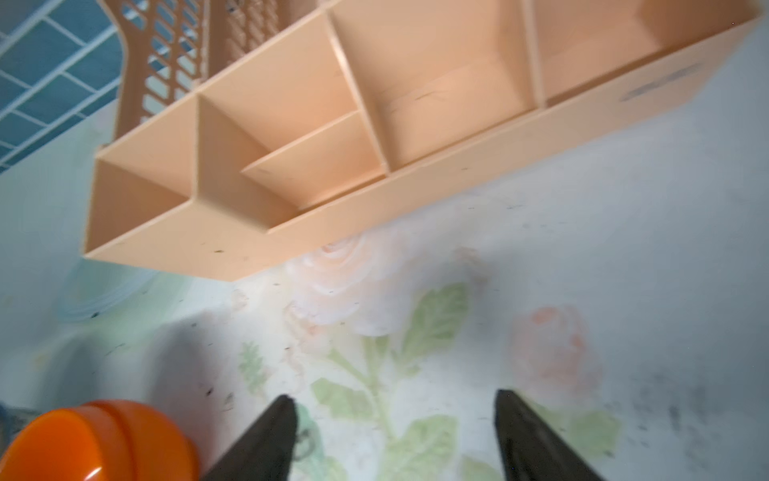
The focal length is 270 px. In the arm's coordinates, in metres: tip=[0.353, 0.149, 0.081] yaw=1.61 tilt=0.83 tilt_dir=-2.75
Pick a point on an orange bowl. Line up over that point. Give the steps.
Orange bowl: pixel (70, 445)
Going straight down, the gripper lands at: (432, 378)
Offset right in the image ≈ -0.171 m
Offset up in the image ≈ -0.029 m
Image right, in the arm's axes = (cos(yaw), sin(yaw)) = (cos(1.61), sin(1.61)) = (-0.039, 0.999)
Image up, in the arm's axes = (-sin(yaw), cos(yaw)) = (-0.999, -0.039)
Move = offset right · image right + offset up · image up = -0.171 · (-0.039, 0.999) + (-0.029) · (-0.999, -0.039) = (0.036, -0.170) m
New position = tip + move = (0.353, 0.149) + (0.036, -0.170) = (0.389, -0.021) m
Length of the move = √(0.036² + (-0.170)²) = 0.174 m
Lined up before the move (within 0.02 m)? 0.174 ≥ 0.02, so no
